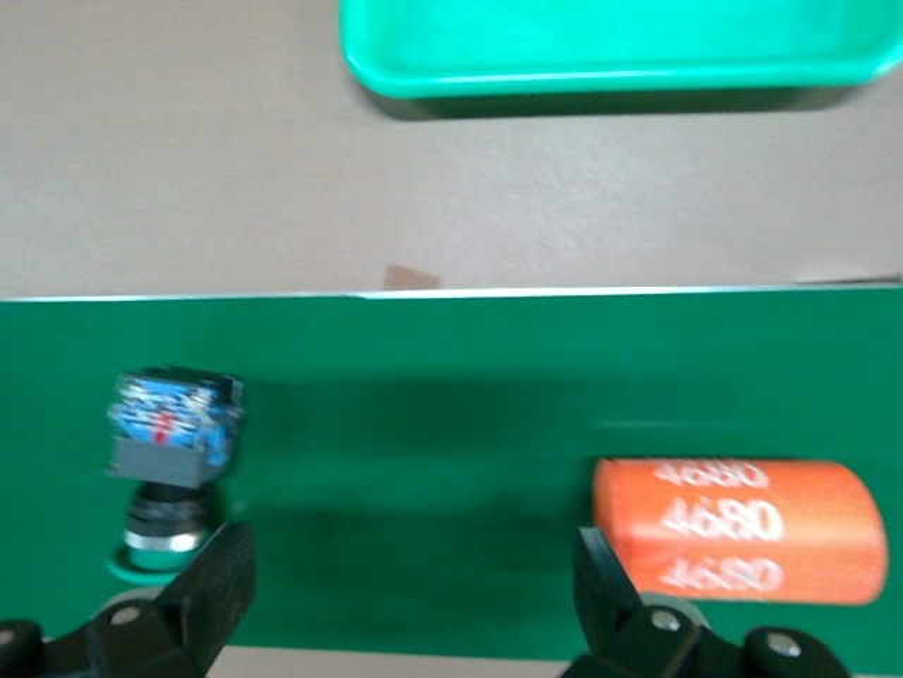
Along the approach direction, how far must the gripper still advance to reach the green tray at 425,437? (in mm)
56mm
